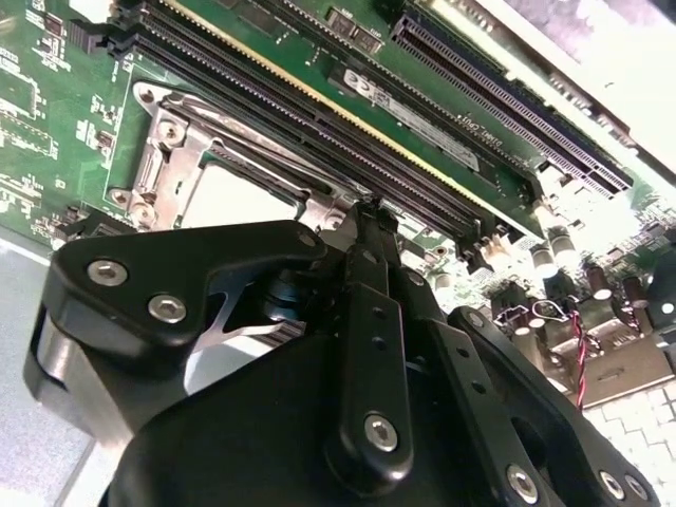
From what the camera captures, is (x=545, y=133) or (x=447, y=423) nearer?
(x=447, y=423)

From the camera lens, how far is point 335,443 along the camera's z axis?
6.2 centimetres

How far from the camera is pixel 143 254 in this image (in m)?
0.080

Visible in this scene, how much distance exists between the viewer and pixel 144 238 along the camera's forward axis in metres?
0.084

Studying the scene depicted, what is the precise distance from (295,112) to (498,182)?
0.068 meters

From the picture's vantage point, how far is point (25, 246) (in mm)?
211

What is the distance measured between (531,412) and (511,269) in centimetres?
9.2

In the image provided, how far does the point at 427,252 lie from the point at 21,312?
0.621ft

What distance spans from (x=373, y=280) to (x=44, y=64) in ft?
0.446

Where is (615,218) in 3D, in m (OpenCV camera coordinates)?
(0.102, -0.012, 0.151)

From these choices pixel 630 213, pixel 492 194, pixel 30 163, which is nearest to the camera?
pixel 492 194

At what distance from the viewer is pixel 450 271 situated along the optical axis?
0.597ft

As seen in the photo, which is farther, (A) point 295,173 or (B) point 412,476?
(A) point 295,173

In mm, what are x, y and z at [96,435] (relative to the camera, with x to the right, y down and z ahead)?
(-41, 32, 71)

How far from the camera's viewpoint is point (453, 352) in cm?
9.0

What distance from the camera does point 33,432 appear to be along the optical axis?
0.565 ft

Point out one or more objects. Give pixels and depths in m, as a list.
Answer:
- cpu [238,195]: 0.161 m

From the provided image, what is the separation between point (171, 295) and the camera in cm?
7.5
